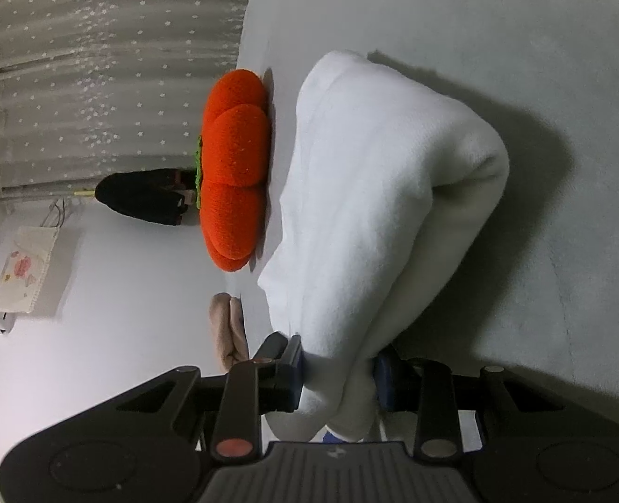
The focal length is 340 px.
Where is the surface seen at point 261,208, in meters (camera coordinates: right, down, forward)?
(-0.074, -0.067, 0.532)

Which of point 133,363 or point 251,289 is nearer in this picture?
point 251,289

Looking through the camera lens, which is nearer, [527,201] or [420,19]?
[527,201]

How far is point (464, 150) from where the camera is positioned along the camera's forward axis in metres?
0.077

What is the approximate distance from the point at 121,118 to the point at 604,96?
2804 mm

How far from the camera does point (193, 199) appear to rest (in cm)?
266.8

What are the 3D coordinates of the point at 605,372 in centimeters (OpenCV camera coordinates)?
(7.8, 3.2, 6.3)

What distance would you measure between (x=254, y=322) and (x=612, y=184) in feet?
2.105

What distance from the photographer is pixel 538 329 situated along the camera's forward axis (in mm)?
89

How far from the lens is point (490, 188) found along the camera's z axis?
86mm

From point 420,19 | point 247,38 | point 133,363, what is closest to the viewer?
point 420,19

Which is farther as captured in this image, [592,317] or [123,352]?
[123,352]

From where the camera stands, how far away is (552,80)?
0.077 metres

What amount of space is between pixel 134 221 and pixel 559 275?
9.757ft

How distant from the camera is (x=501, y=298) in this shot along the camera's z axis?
0.344 feet

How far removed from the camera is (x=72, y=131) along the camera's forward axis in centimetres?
214.7

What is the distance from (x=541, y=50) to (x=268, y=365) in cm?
13.0

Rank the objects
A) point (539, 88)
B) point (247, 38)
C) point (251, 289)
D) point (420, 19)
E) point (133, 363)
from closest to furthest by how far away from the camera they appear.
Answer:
point (539, 88) < point (420, 19) < point (251, 289) < point (247, 38) < point (133, 363)

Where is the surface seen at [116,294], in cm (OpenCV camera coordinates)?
(-135.6, 28.4, 215.2)

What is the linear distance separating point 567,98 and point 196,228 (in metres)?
2.853

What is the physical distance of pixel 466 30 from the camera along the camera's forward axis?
11.0cm

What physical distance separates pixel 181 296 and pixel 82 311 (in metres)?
0.739

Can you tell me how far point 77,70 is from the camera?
6.006ft
